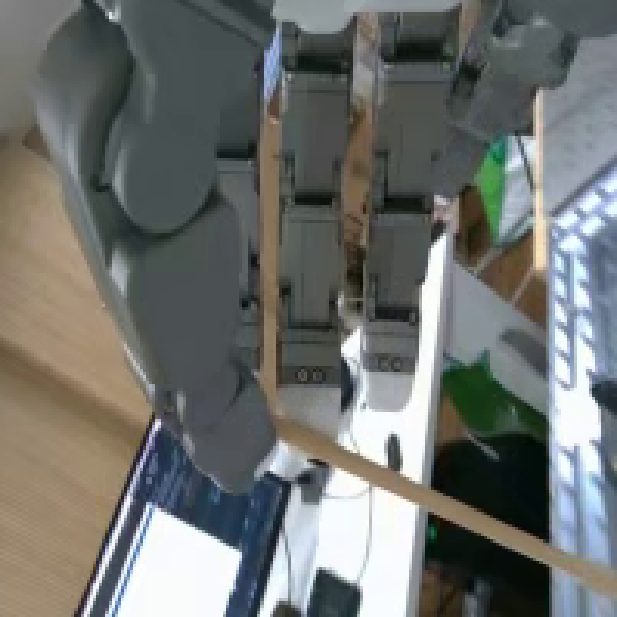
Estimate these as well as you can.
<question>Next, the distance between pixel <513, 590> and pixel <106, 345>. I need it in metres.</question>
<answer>~2.255 metres</answer>
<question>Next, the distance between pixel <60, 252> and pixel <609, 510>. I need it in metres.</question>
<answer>~2.796 metres</answer>
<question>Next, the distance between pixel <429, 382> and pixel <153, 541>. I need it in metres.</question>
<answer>~0.589 metres</answer>
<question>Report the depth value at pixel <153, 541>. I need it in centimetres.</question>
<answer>~83.8 centimetres</answer>
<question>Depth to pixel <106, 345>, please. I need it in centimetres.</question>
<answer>~243.8 centimetres</answer>
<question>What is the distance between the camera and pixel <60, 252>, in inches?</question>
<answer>~98.5 inches</answer>
